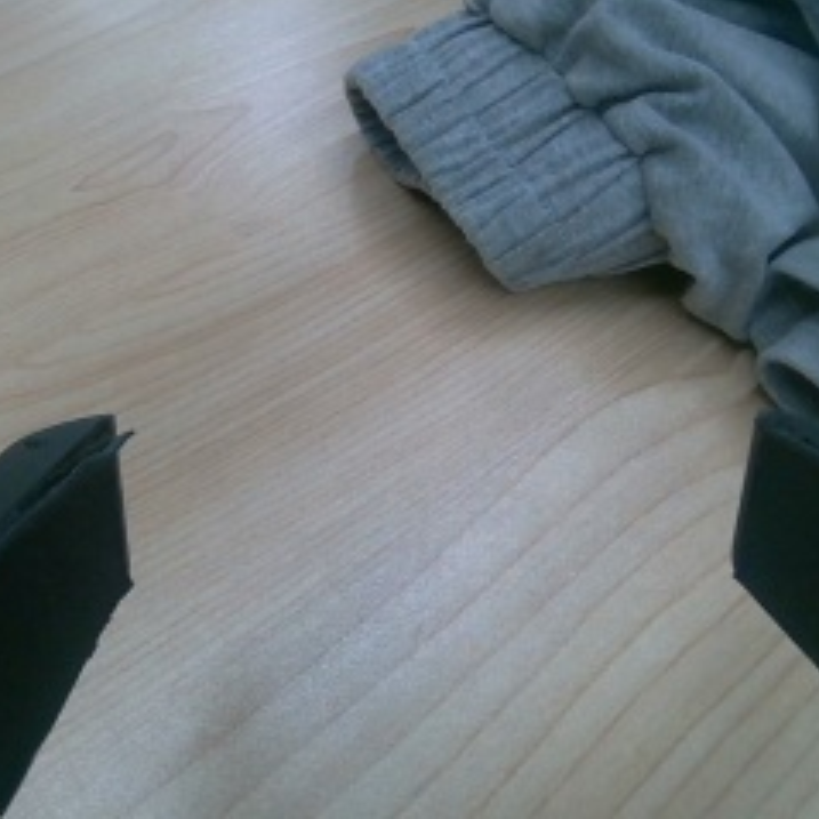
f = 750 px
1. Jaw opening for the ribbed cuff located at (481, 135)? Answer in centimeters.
approx. 4.4 centimeters
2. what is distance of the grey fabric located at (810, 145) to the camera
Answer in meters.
approx. 0.176 meters
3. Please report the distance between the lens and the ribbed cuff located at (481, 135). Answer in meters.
approx. 0.189 meters
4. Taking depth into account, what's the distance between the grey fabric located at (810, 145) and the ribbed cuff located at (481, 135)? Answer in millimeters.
approx. 78 millimeters
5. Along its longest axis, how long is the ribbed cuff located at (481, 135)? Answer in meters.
approx. 0.082 meters
